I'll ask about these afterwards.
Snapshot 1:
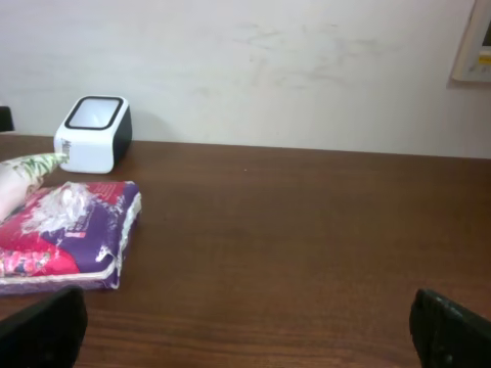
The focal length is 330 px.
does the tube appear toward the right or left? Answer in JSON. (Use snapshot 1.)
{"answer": "left"}
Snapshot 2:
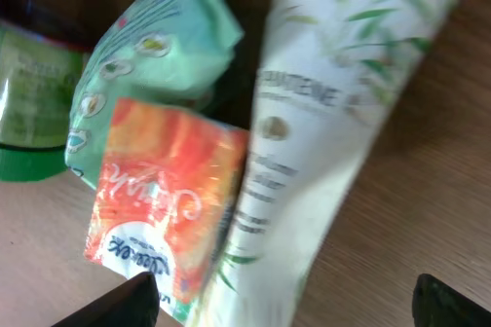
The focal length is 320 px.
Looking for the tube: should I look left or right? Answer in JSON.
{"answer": "right"}
